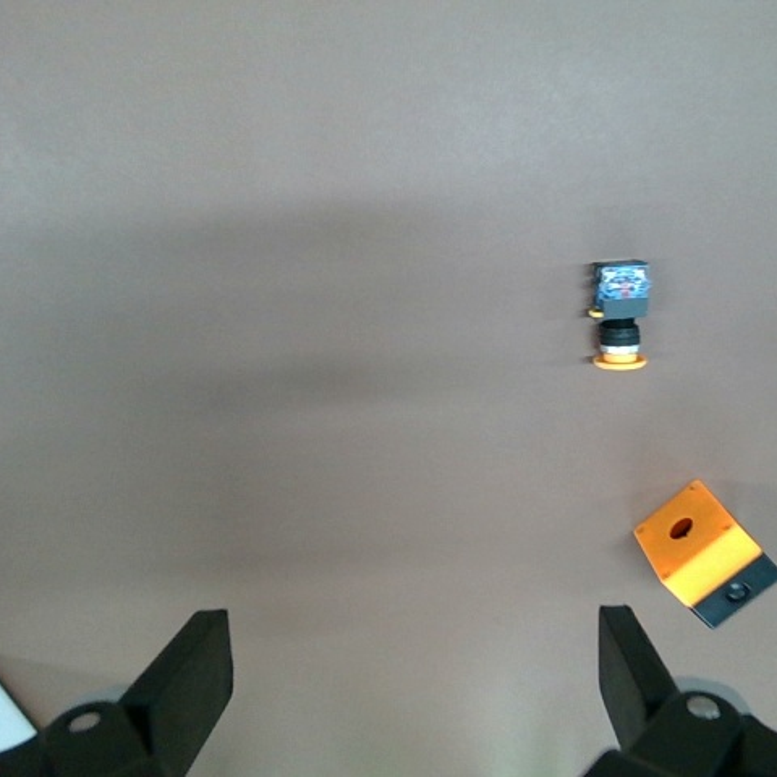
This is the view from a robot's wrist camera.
Input: What planar move lines the claw up with the button seen at [622, 314], no forward motion?
Output: 0.132 metres to the right, then 0.081 metres up.
Input: Is the orange block seen at [696, 543] on the left or right of the gripper as seen in the photo?
Output: Right.
Input: How far forward, along the gripper's axis, is the button seen at [622, 314] from the tips of the jaws?
Output: 0.296 metres.
Input: If the end effector travels 0.13 metres straight along where it's pointed, does it stop short of the orange block seen at [696, 543]? True or false?
Output: True.
